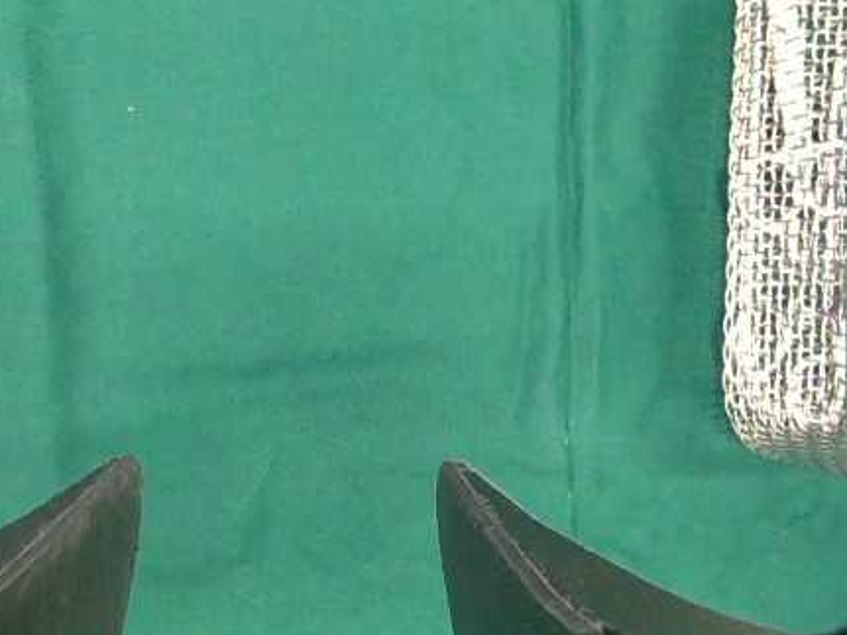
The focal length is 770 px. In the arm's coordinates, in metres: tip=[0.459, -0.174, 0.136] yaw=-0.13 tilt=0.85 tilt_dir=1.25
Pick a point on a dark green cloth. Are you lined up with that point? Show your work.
Dark green cloth: pixel (278, 195)
Where the gripper would land if it went straight down: (230, 423)
Error right in the image ≈ 0.015 m
Error up in the image ≈ 0.076 m
Image right, in the arm's axes = (cos(yaw), sin(yaw)) = (cos(-0.13), sin(-0.13)) = (0.992, -0.130)
Image up, in the arm's axes = (-sin(yaw), cos(yaw)) = (0.130, 0.992)
Move = error right · image right + error up · image up = 0.015 · (0.992, -0.130) + 0.076 · (0.130, 0.992) = (0.025, 0.073) m
New position = tip + move = (0.459, -0.174) + (0.025, 0.073) = (0.484, -0.101) m
Length of the move = √(0.025² + 0.073²) = 0.077 m
Lined up (within 0.02 m)? 0.077 ≥ 0.02, so no
